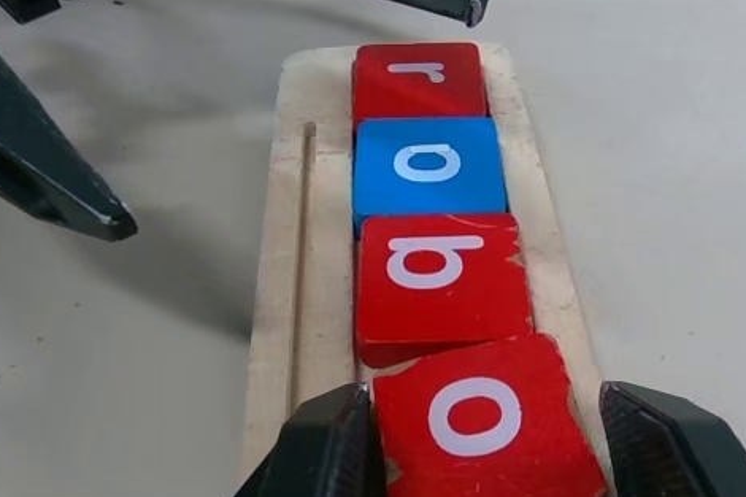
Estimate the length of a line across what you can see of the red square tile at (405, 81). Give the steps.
Actual size ≈ 3.0 cm
Opposite edges: (354, 86), (481, 76)
Size in the image = sqrt((481 - 354)^2 + (86 - 76)^2) = 127 px
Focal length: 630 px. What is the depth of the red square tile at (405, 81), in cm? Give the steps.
Depth = focal length * actual size / size in the image = 630 * 3.0 / 127 = 14.9 cm
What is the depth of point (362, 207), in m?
0.123
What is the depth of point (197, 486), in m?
0.102
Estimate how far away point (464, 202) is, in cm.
12.2
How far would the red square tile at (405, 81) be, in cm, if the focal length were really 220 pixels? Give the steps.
Depth = focal length * actual size / size in the image = 220 * 3.0 / 127 = 5.2 cm
